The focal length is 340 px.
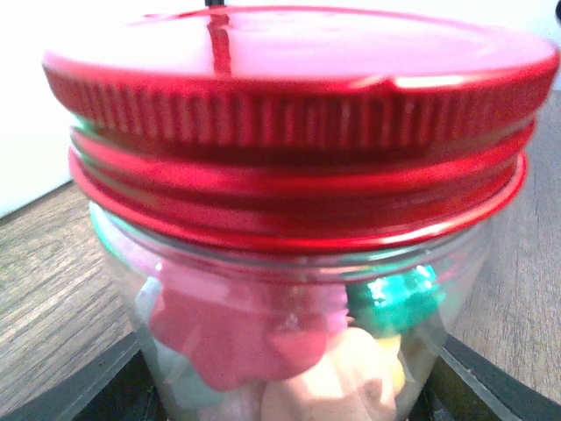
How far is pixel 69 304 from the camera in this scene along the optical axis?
0.146m

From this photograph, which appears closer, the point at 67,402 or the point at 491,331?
the point at 67,402

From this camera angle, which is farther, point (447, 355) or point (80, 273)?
point (80, 273)

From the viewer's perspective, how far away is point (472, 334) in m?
0.141

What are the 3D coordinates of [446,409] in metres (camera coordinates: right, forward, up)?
(0.035, 0.073, -0.042)

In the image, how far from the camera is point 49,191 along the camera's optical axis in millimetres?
211

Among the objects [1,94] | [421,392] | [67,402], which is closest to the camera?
[67,402]

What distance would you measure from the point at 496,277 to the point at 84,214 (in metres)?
0.221

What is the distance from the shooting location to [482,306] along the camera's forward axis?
152mm

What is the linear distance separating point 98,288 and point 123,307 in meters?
0.018

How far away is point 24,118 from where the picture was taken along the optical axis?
19.3 cm

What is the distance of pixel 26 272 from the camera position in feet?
0.523

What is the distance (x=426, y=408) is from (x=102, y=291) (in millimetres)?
137

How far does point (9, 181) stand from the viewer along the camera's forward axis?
0.191 meters

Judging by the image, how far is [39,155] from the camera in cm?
20.3

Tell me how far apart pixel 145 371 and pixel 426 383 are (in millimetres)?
64

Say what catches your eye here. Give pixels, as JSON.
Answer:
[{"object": "jar", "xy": [289, 263]}]

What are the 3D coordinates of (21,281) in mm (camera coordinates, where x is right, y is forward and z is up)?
(-120, 155, -31)
